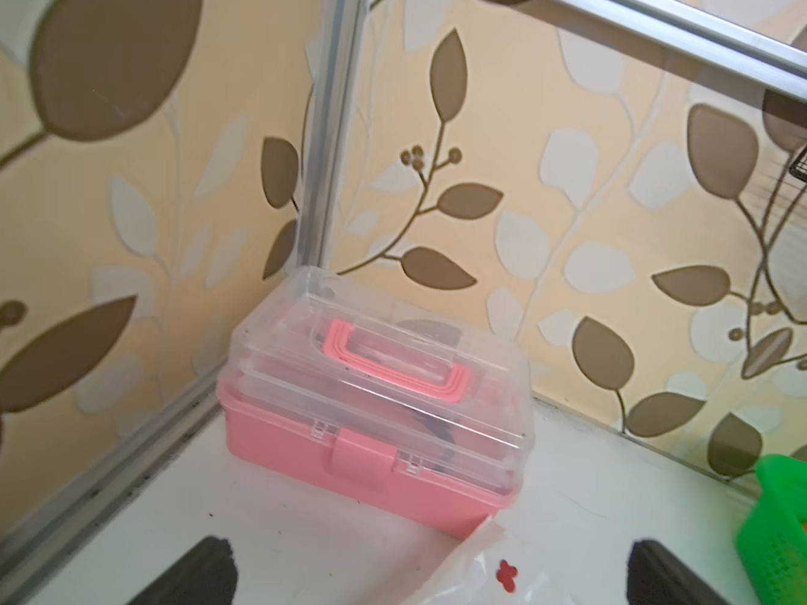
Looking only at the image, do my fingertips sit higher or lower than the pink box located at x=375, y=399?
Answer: The fingertips are lower in the image.
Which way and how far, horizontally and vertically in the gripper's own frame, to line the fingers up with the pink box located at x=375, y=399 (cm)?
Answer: It's 4.5 cm to the left and 10.2 cm down in the gripper's frame.
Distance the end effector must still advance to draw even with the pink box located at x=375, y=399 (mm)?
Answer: 199 mm.
